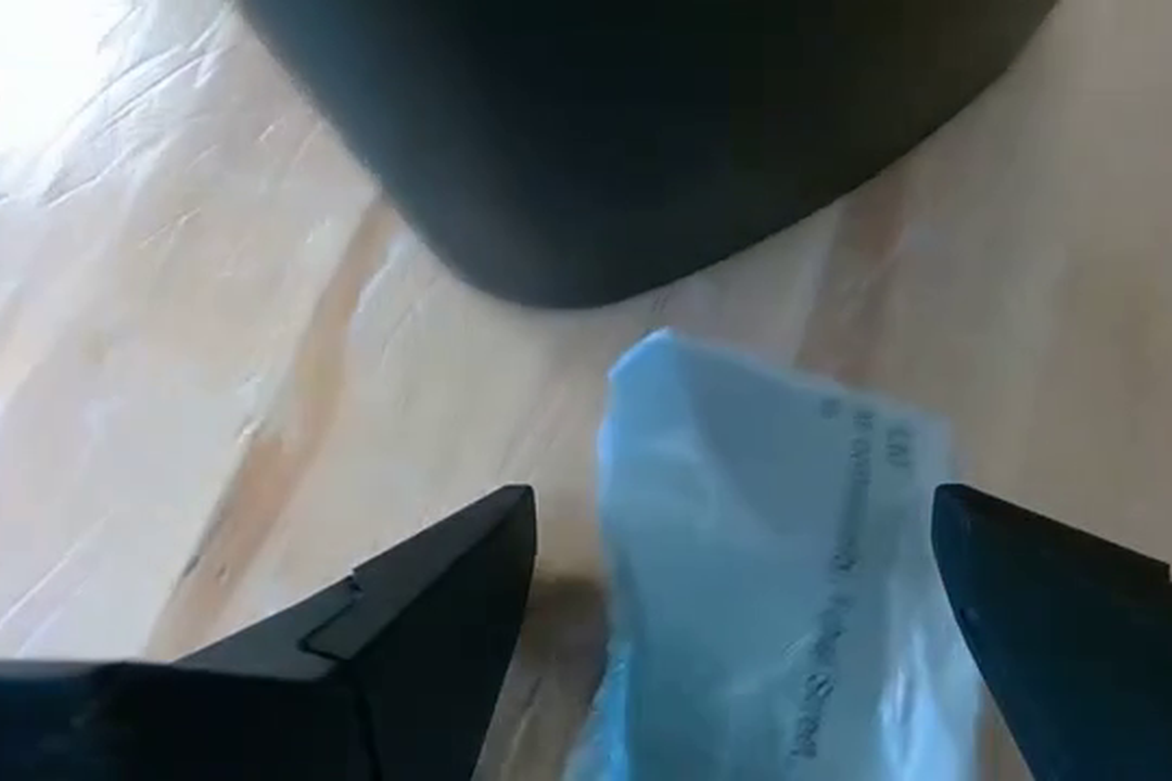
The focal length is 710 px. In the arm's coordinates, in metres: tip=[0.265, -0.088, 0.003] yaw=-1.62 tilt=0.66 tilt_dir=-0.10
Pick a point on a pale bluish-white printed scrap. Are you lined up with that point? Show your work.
Pale bluish-white printed scrap: at (780, 573)
Going straight down, the gripper lands at: (727, 522)
Error right in the picture ≈ 0.008 m
Error up in the picture ≈ -0.009 m
Picture right, in the arm's axes = (cos(yaw), sin(yaw)) = (cos(-1.62), sin(-1.62)) = (-0.049, -0.999)
Picture up, in the arm's axes = (-sin(yaw), cos(yaw)) = (0.999, -0.049)
Move = error right × picture right + error up × picture up = 0.008 × (-0.049, -0.999) + (-0.009) × (0.999, -0.049) = (-0.009, -0.008) m
Goal = tip + move = (0.265, -0.088) + (-0.009, -0.008) = (0.256, -0.096) m
Length of the move = √((-0.009)² + (-0.008)²) = 0.012 m
Lined up (within 0.02 m)? 0.012 < 0.02, so yes
